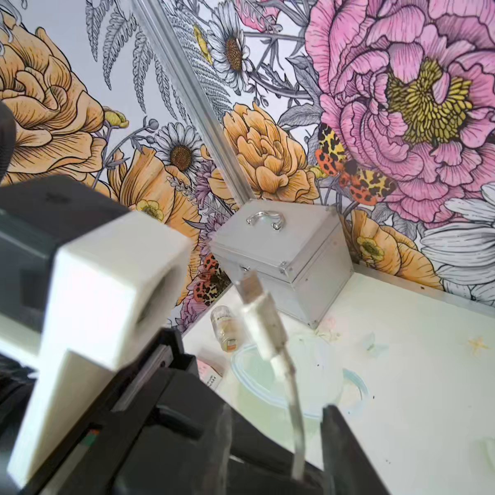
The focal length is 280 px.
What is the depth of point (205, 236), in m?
0.722
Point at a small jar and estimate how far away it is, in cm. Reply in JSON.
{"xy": [227, 325], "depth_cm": 57.8}
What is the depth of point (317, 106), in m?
0.430
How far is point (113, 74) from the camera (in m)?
0.527
